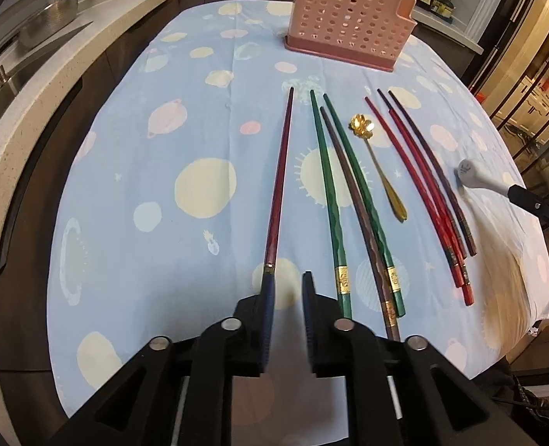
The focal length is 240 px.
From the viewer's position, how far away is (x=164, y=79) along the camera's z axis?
0.234 meters

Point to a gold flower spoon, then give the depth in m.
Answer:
(380, 169), 0.207 m

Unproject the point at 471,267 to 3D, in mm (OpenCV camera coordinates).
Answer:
(194, 46, 174)

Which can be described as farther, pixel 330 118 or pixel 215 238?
pixel 330 118

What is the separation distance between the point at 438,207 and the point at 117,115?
0.357m

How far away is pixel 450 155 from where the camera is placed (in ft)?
0.769

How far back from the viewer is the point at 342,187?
0.194 meters

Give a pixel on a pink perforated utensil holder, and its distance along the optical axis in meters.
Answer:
(349, 34), 0.251 meters

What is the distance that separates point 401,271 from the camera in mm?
168

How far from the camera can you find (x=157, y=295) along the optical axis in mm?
144

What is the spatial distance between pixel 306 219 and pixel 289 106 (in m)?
0.128

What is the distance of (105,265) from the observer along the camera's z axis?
0.479ft

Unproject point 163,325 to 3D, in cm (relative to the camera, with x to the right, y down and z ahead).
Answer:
(-7.4, 6.8, 13.6)

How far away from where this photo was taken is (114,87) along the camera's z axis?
33.8 cm

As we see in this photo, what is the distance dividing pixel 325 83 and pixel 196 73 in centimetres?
16.1

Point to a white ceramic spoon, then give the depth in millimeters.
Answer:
(477, 176), 180 millimeters

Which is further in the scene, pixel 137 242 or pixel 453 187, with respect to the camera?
pixel 453 187

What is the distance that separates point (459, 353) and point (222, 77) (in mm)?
377

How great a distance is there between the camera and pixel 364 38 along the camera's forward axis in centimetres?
25.5

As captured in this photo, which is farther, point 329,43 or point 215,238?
point 329,43
